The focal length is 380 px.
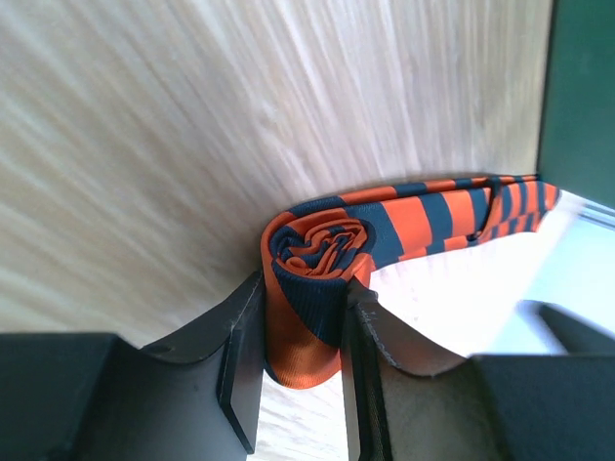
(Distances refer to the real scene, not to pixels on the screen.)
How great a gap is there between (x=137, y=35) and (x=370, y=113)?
9.5 centimetres

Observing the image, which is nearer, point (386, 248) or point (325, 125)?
point (325, 125)

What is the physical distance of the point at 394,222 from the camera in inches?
7.44

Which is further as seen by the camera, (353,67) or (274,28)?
(353,67)

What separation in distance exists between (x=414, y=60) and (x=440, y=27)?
20mm

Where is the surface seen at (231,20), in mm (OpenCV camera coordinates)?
(-20, -56, 101)

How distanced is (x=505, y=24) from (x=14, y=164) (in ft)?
0.759

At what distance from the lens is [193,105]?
0.338 feet

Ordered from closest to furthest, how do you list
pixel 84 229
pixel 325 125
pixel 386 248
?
pixel 84 229 → pixel 325 125 → pixel 386 248

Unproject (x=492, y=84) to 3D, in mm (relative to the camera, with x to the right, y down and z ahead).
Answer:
(110, -86, 224)

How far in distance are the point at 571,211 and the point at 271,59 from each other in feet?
2.260

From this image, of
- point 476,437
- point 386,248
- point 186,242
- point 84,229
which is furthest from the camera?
point 386,248

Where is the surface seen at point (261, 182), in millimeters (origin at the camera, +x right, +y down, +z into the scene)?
(-16, -16, 131)

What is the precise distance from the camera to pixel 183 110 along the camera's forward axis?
10.2 centimetres

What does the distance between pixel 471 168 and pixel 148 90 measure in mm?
218

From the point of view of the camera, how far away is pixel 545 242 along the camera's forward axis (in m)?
0.578

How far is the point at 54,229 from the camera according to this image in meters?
0.092

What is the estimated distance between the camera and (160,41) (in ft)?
0.298

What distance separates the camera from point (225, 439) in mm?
82

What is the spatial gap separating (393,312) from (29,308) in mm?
218

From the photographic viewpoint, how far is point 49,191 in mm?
88

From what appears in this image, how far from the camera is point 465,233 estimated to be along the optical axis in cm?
25.4
